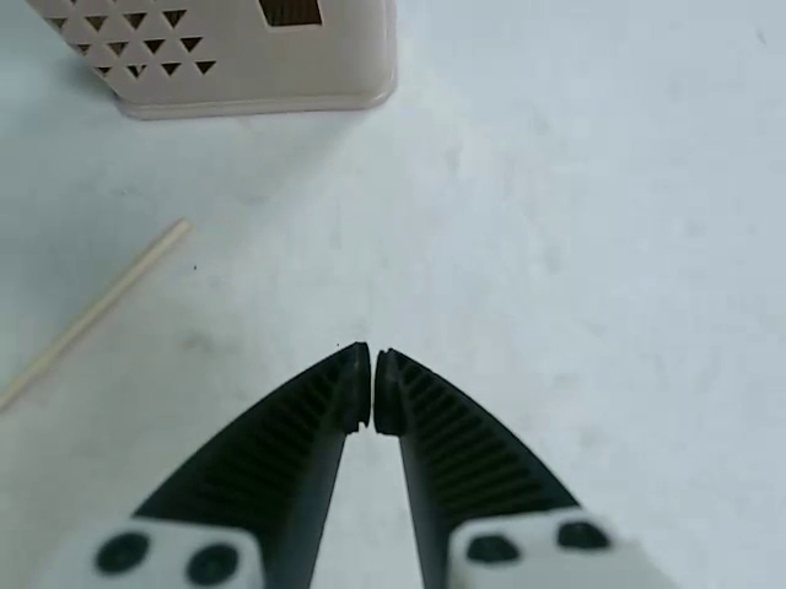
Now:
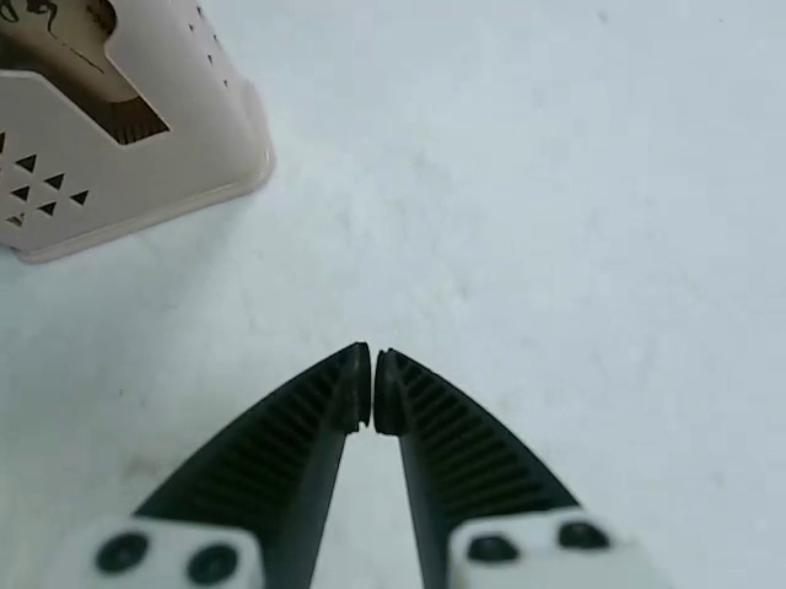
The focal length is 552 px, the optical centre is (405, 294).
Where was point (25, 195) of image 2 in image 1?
[155, 48]
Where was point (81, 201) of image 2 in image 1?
[204, 70]
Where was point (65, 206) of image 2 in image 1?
[187, 70]
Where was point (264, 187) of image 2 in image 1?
[378, 107]
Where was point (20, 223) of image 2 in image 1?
[137, 74]
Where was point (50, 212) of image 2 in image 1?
[170, 72]
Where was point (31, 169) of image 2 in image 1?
[174, 24]
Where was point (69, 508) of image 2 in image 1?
[121, 363]
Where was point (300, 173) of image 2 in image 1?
[417, 104]
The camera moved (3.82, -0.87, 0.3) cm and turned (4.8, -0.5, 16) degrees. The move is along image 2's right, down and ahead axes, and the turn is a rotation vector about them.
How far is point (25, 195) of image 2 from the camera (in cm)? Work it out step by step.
In image 1: (155, 48)
Lens distortion: small
With the camera's turn undone = (155, 48) rotated by (-4.8, 0.5, -16) degrees = (118, 176)
Parallax in x = 118 − 25 = 93 px
Pixels from centre = 118 − 405 = -287 px
Depth = (focal length × move right − pixels from centre × move ahead) ÷ parallax = (552 × 3.82 − (-287) × 0.3) ÷ 93 = (2108.64 − (-86.1)) ÷ 93 = 2194.74 ÷ 93 = 23.6 cm
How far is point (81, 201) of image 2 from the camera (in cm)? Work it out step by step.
In image 1: (204, 70)
Lens distortion: small
With the camera's turn undone = (204, 70) rotated by (-4.8, 0.5, -16) degrees = (168, 183)
Parallax in x = 168 − 81 = 87 px
Pixels from centre = 168 − 405 = -237 px
Depth = (focal length × move right − pixels from centre × move ahead) ÷ parallax = (552 × 3.82 − (-237) × 0.3) ÷ 87 = (2108.64 − (-71.1)) ÷ 87 = 2179.74 ÷ 87 = 25.1 cm
